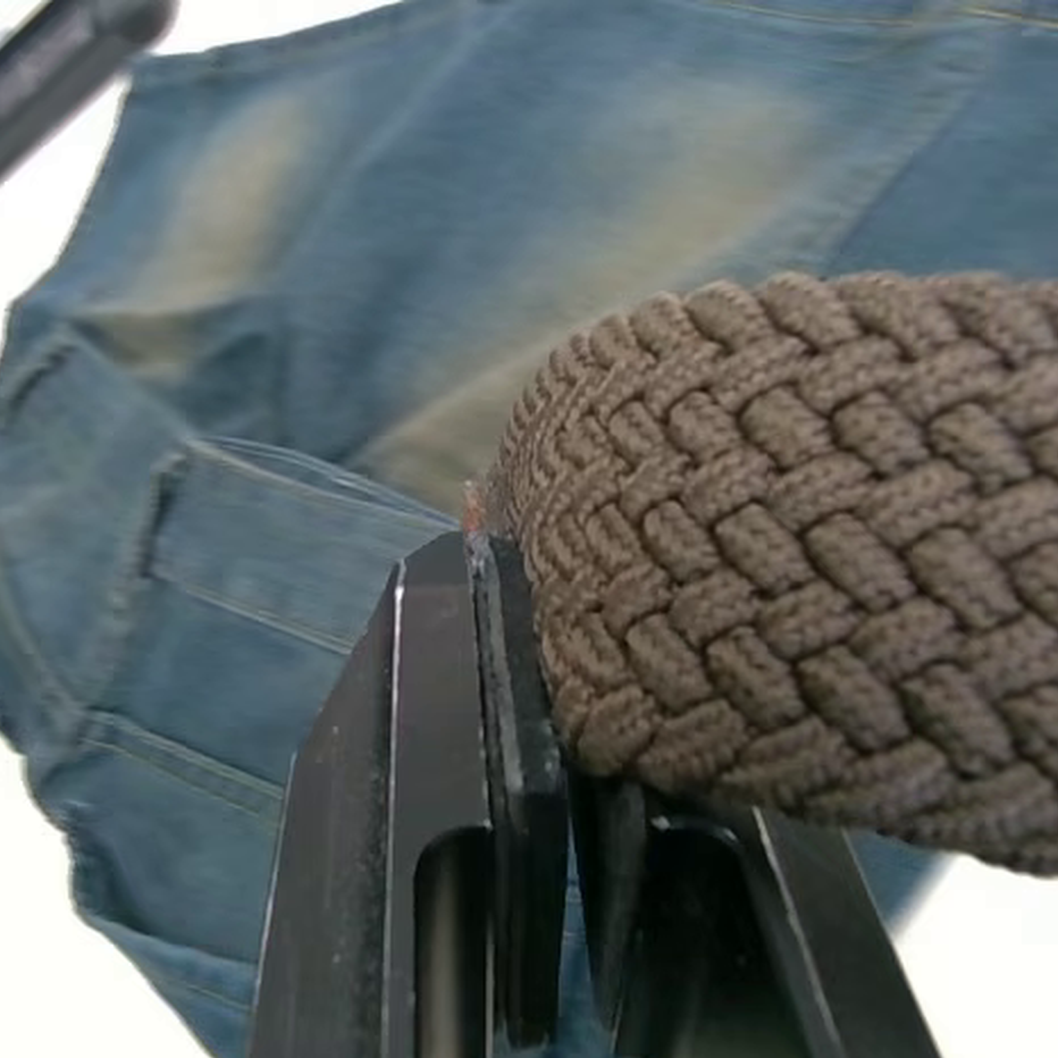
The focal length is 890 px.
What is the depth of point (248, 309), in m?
0.35
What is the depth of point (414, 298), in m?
0.32
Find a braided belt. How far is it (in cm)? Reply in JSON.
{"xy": [838, 614], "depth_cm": 5.4}
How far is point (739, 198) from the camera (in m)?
0.28
